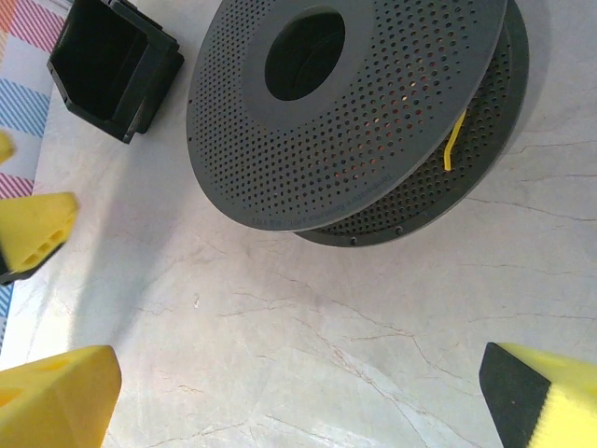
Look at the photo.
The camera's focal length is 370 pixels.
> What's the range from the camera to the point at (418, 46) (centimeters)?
Roughly 15.5cm.
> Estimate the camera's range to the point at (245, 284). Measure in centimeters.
The depth is 28.7cm.
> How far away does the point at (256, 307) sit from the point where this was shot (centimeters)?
Roughly 27.5cm.
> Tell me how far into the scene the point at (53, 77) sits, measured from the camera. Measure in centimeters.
Maybe 43.6cm.
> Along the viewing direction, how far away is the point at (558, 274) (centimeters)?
I'd say 16.5cm.
